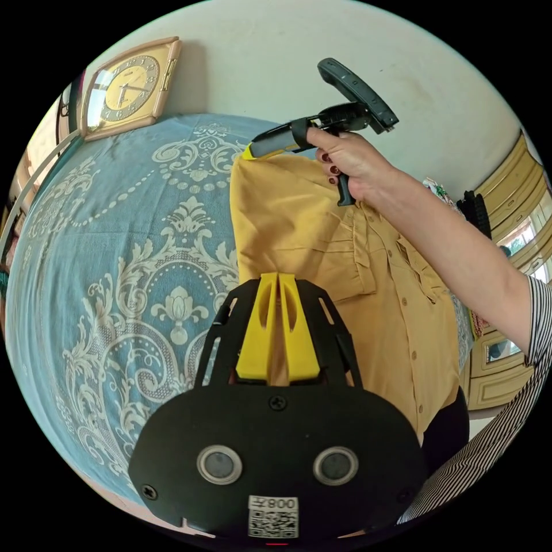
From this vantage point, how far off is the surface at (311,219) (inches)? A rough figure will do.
10 inches
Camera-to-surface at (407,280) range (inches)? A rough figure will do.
13 inches
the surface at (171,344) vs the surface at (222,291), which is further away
The surface at (222,291)
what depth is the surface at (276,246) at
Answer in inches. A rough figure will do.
9 inches
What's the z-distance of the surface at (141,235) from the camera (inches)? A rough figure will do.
7 inches
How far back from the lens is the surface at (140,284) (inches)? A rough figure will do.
6 inches
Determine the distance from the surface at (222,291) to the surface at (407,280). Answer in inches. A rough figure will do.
16 inches
